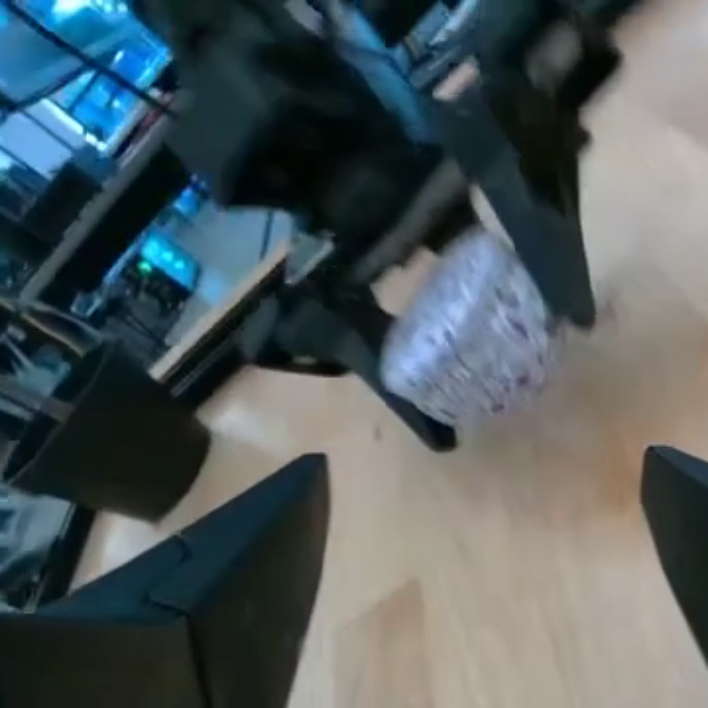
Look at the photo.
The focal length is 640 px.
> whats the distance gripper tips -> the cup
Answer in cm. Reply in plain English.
Roughly 10.0 cm.
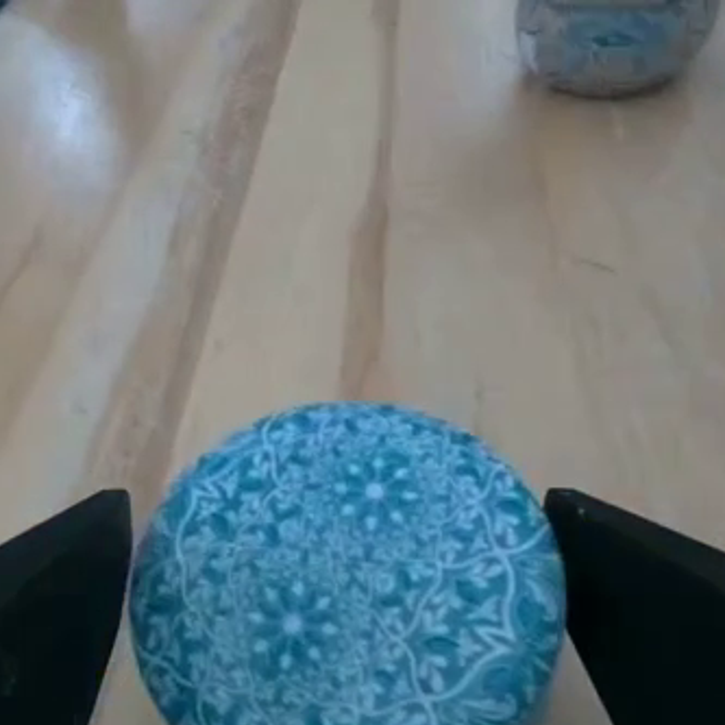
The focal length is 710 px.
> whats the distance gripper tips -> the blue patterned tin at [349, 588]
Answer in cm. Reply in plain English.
Roughly 1.6 cm.
